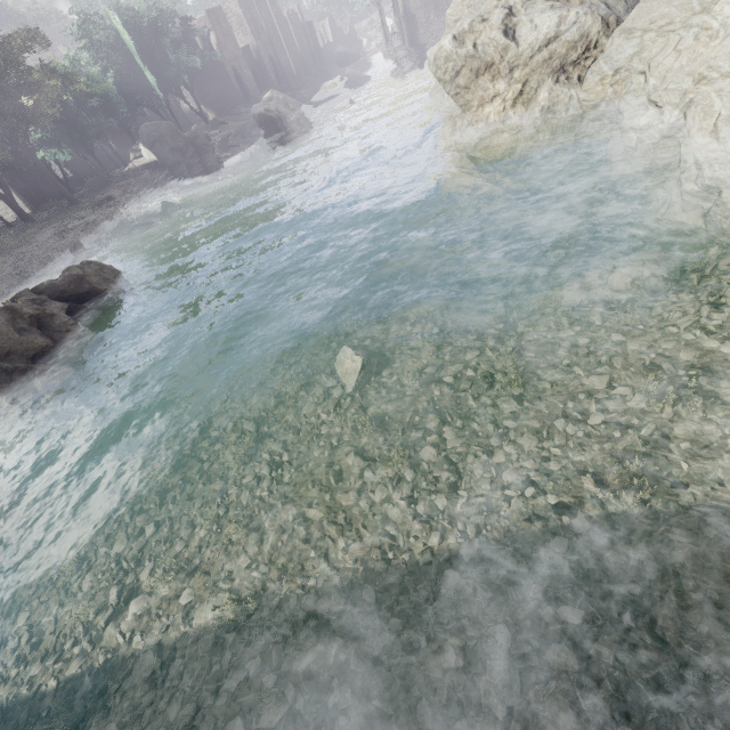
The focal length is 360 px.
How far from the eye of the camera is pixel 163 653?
365 centimetres

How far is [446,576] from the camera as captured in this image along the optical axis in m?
3.10

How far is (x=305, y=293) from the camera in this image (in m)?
8.39

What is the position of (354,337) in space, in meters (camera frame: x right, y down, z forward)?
(-0.19, -0.48, 6.25)

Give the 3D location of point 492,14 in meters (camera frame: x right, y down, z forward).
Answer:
(2.87, -7.91, 8.23)

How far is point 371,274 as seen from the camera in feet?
26.9

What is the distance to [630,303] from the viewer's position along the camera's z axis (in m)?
4.54

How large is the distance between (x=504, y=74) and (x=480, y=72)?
20.8 inches

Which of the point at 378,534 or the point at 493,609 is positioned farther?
the point at 378,534

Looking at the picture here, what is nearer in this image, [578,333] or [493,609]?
[493,609]

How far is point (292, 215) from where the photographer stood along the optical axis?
1398 centimetres

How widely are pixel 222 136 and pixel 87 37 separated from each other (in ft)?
41.2

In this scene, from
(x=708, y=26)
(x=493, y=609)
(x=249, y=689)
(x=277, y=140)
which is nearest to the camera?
(x=493, y=609)

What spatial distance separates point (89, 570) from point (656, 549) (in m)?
6.34

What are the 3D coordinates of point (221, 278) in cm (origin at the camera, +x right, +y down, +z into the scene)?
(-446, -268, 1136)

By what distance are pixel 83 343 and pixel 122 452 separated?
11.4 ft

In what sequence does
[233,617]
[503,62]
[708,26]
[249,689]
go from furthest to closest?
[503,62] → [708,26] → [233,617] → [249,689]

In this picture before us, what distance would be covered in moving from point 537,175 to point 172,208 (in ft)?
59.5

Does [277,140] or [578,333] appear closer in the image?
[578,333]

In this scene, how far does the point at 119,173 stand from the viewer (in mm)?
31141

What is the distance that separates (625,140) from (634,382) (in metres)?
5.56

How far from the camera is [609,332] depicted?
172 inches

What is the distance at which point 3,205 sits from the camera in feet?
127
